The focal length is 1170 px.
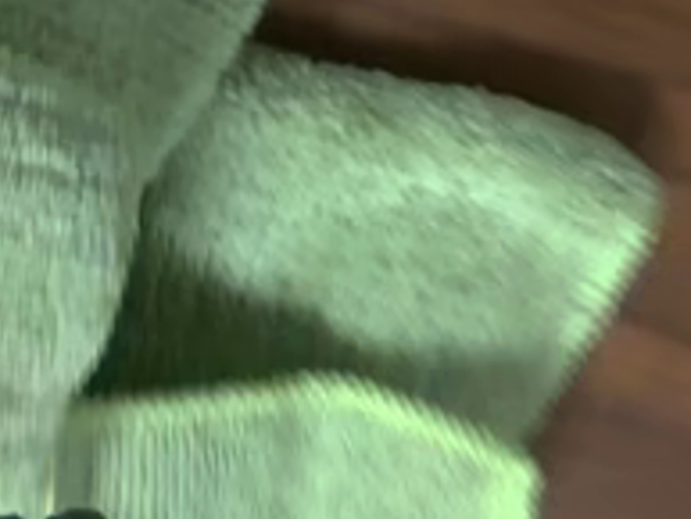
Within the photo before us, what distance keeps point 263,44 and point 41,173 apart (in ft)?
0.234

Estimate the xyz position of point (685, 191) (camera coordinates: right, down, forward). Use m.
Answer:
(0.058, -0.013, 0.230)

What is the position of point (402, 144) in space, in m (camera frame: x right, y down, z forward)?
(0.008, -0.019, 0.203)

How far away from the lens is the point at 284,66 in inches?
8.00

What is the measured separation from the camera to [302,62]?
0.205m

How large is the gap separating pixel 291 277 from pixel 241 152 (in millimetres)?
25

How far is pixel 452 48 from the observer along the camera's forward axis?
0.712ft

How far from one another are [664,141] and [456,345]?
0.172 ft

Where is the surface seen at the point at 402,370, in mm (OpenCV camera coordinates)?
(9, 19, 217)

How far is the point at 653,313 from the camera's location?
0.235 m

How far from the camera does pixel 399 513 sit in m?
0.207

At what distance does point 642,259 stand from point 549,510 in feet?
0.169

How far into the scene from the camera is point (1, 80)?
142 millimetres

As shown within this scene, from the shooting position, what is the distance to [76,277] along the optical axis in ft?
0.491

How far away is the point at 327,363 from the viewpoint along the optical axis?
8.45 inches

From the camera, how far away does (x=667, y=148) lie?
8.95 inches
